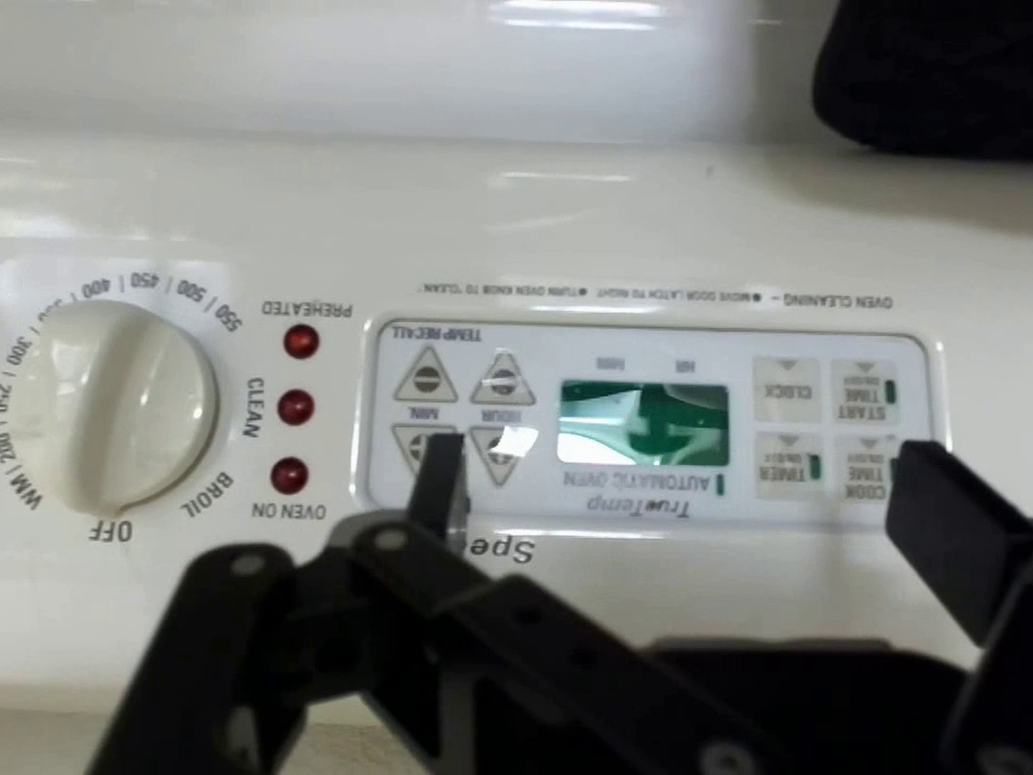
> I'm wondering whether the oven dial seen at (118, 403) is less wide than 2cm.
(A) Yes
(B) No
(B)
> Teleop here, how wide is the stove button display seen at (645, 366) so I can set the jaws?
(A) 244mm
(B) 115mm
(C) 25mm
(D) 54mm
(D)
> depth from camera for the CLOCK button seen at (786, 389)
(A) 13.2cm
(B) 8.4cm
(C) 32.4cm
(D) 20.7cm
(D)
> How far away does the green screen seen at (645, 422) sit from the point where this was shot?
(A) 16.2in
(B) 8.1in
(B)
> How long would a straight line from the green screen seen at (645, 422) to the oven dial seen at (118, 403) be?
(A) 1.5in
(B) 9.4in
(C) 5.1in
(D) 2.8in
(C)
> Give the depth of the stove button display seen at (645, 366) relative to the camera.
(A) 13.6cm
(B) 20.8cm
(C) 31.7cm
(B)
